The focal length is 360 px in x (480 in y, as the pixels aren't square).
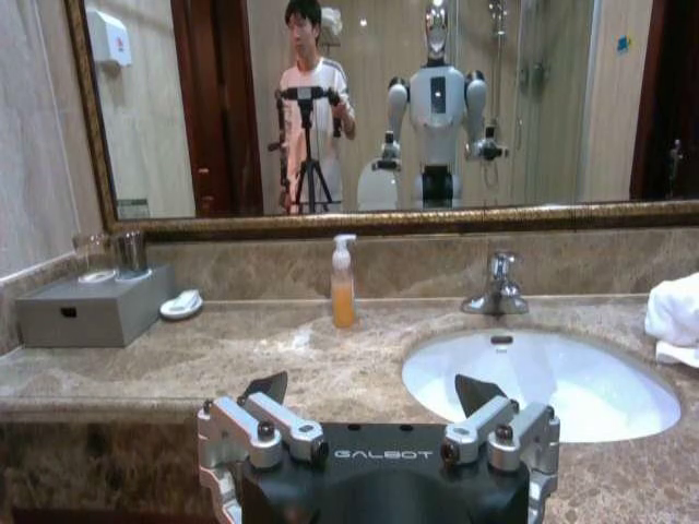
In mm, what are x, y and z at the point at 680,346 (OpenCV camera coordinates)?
(633, 116, 679)

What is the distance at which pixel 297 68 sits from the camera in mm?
2114

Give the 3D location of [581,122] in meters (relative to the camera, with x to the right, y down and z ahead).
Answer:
(1.513, -0.709, 2.327)

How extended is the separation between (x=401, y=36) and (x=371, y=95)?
0.464 meters

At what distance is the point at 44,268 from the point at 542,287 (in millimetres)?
1298

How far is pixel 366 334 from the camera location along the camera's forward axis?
826 mm

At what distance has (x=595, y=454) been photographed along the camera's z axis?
1.654 feet

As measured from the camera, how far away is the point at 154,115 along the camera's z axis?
1.374 m

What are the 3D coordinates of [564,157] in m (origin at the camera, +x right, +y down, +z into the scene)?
(1.494, -0.573, 2.491)

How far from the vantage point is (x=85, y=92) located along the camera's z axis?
93.2 cm

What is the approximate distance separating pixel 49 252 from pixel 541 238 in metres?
1.295

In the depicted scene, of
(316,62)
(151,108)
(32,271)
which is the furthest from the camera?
(316,62)

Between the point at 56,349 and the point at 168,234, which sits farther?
the point at 168,234

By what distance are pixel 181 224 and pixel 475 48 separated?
2950 mm

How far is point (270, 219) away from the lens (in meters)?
0.953

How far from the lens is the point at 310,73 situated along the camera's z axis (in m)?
2.107

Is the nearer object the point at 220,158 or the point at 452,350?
the point at 452,350

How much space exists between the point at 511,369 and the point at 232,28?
7.124 ft

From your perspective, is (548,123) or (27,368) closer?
(27,368)

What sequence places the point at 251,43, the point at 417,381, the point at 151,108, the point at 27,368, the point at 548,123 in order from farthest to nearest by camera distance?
the point at 548,123, the point at 251,43, the point at 151,108, the point at 27,368, the point at 417,381

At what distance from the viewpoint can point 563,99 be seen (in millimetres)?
2511

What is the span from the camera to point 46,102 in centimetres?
94.3

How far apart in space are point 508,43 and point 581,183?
1.199 metres
